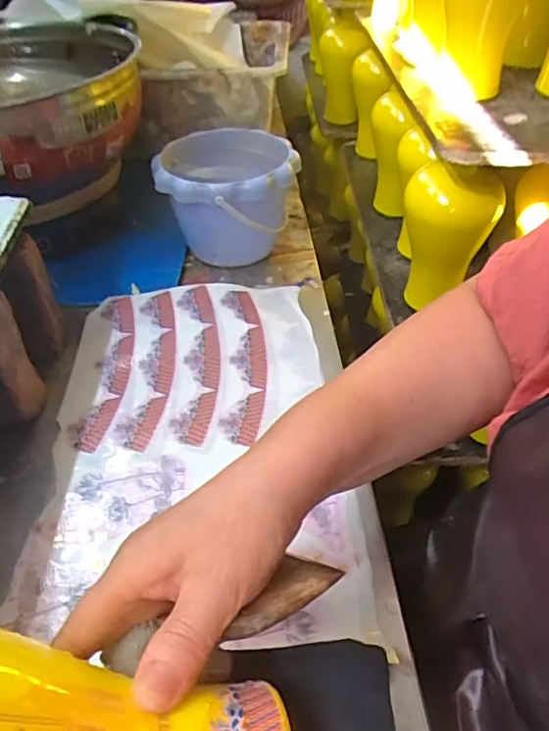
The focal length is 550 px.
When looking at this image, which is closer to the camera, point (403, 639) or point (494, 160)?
point (403, 639)

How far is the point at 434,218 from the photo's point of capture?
0.610 metres

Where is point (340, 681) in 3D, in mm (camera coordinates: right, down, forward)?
(34, 161, 281)

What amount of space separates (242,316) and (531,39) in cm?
48.0

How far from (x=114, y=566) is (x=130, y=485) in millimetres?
183

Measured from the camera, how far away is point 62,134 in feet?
1.693

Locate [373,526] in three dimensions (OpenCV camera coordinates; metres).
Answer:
(0.072, 0.118, 0.403)

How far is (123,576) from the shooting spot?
24.4 centimetres

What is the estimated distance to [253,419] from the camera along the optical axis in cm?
48.0

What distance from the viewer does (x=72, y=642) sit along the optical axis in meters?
0.243

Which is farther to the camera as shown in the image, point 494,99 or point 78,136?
point 494,99

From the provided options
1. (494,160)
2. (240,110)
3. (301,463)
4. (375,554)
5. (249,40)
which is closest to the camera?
(301,463)

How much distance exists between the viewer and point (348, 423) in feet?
0.960

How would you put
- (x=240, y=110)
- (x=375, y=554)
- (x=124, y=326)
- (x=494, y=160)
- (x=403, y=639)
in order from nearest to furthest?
(x=403, y=639) < (x=375, y=554) < (x=494, y=160) < (x=124, y=326) < (x=240, y=110)

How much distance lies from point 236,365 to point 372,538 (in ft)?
0.699

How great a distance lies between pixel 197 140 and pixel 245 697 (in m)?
0.624

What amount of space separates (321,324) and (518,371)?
274 mm

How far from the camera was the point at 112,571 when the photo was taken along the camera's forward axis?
248mm

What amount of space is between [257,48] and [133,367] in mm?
1076

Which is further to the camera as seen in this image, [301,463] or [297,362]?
[297,362]

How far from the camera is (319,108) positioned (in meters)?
1.858

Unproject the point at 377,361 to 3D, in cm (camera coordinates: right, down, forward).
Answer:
(6.4, -0.3, 34.4)

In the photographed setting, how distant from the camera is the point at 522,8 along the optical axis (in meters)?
0.563
